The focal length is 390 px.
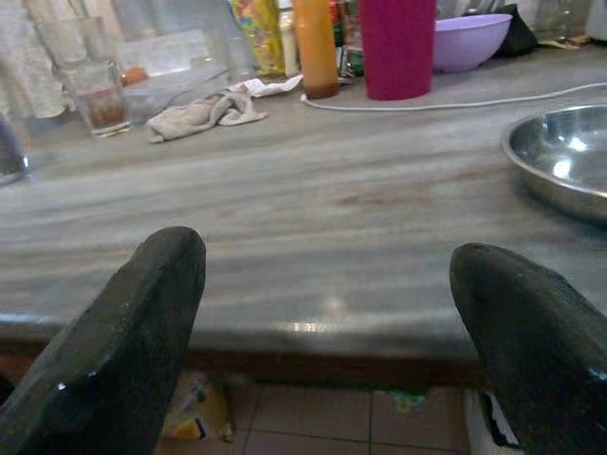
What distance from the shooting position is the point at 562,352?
6.2 centimetres

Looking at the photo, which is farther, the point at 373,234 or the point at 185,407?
the point at 185,407

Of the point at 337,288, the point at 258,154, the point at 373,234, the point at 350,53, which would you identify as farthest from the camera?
the point at 350,53

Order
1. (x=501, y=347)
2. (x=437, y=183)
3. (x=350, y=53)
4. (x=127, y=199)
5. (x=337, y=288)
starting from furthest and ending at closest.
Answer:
(x=350, y=53) > (x=127, y=199) > (x=437, y=183) > (x=337, y=288) > (x=501, y=347)

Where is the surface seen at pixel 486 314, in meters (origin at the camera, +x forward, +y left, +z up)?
(0.085, -0.040, -0.020)

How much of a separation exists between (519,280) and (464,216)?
17.0cm

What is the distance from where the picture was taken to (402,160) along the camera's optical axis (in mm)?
323

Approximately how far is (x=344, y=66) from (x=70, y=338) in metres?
0.642

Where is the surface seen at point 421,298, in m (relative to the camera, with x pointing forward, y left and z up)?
(0.181, -0.055, -0.035)

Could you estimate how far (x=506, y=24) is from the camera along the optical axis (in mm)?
532

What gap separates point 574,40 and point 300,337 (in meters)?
0.703

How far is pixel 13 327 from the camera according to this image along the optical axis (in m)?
0.218

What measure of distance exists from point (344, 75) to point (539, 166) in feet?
1.460

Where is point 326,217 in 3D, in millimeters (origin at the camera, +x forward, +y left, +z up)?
(260, -14, 5)

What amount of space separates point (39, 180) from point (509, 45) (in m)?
0.689

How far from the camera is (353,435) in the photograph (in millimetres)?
877

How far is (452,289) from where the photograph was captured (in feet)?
0.342

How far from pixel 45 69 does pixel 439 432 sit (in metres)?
1.208

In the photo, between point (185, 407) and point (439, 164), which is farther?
point (185, 407)

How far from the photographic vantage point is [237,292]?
20.7 centimetres

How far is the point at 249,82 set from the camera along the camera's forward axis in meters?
0.684

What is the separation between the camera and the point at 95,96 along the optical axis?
0.552m

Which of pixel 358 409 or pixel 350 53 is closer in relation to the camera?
pixel 350 53
